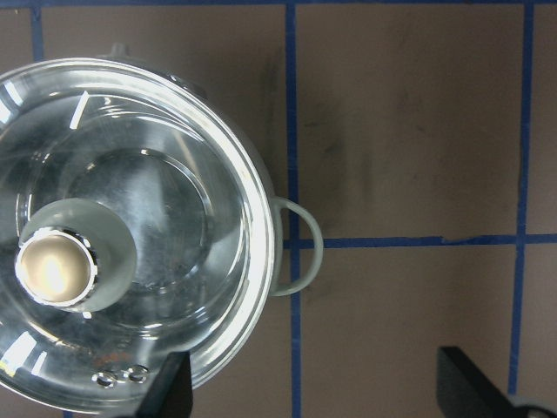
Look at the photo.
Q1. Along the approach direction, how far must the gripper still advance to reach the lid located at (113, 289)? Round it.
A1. 9 cm

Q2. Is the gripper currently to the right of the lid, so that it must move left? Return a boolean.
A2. true

